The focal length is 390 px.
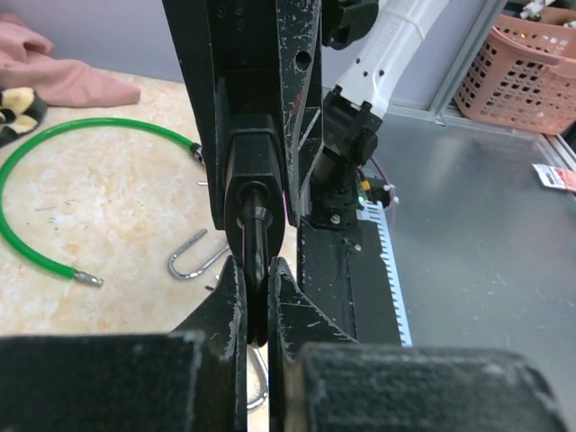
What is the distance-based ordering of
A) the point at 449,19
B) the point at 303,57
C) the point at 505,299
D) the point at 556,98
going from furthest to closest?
the point at 556,98
the point at 449,19
the point at 505,299
the point at 303,57

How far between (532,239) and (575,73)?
36.6 centimetres

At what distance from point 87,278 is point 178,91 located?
1.434 feet

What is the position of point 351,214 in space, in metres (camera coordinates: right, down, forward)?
(0.091, -0.002, 0.576)

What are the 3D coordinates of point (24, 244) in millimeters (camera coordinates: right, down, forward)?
(-304, 33, 424)

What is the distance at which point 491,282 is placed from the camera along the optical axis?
552 millimetres

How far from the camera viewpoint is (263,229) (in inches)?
5.62

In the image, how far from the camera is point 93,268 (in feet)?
1.427

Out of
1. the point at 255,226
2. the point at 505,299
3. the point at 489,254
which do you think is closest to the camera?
the point at 255,226

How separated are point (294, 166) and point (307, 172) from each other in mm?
39

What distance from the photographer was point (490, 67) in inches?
31.22

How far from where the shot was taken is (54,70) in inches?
23.85

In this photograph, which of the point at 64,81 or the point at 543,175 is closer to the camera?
the point at 64,81

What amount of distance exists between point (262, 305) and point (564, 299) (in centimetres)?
58.9

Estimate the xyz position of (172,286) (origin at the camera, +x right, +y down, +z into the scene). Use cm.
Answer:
(-13.5, 8.2, 44.3)

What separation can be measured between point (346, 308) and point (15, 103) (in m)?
0.567

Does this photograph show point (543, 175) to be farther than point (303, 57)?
Yes

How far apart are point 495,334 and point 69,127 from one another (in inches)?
26.28

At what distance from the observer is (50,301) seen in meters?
0.397

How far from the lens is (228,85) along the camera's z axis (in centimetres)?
21.8

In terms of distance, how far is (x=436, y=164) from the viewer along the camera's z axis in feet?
2.388

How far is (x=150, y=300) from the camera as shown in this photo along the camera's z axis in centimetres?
42.5

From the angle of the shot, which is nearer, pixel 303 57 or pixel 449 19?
pixel 303 57
